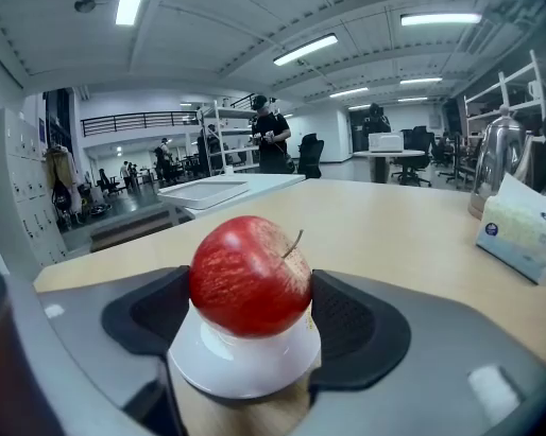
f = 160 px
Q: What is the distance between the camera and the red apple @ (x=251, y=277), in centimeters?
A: Approximately 7.1 cm.
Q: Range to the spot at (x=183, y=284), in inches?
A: Approximately 3.3 in.
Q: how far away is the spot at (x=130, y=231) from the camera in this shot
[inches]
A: Approximately 69.4 in.
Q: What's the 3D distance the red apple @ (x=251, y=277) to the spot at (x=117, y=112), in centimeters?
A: Approximately 811.6 cm.
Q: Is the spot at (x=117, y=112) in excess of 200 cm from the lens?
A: Yes.
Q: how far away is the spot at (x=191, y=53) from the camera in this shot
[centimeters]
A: Approximately 165.8 cm.
